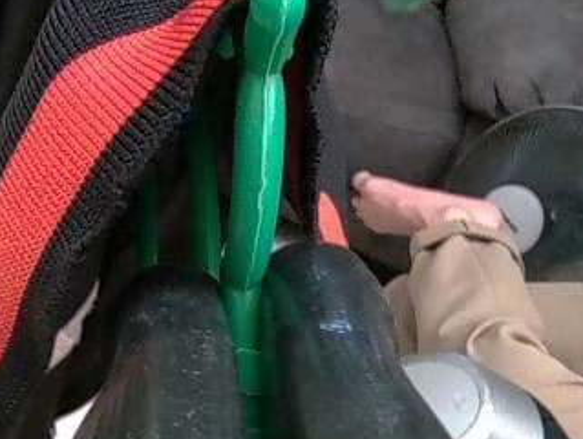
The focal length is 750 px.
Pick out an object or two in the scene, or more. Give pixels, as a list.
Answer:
- hanger stem [271, 88]

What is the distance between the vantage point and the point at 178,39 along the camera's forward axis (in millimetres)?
82

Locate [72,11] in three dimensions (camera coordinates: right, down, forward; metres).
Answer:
(-0.025, -0.024, 0.084)

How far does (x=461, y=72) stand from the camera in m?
1.085

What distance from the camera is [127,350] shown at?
2.67 inches

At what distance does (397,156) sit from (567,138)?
22.7 centimetres

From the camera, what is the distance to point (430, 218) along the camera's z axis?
85.1 cm

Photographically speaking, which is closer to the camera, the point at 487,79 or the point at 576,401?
the point at 576,401

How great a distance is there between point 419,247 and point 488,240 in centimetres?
6.9

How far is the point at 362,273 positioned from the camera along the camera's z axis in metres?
0.087

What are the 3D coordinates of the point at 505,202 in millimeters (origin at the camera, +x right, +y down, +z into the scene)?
(241, -18, 893)

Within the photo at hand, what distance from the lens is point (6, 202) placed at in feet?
0.294

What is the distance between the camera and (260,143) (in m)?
0.084

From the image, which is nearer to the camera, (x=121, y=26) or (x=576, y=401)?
(x=121, y=26)

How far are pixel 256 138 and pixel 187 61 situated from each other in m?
0.011

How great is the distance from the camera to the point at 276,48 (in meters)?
0.081

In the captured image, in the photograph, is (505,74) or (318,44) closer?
(318,44)

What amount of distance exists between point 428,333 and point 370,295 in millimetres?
666
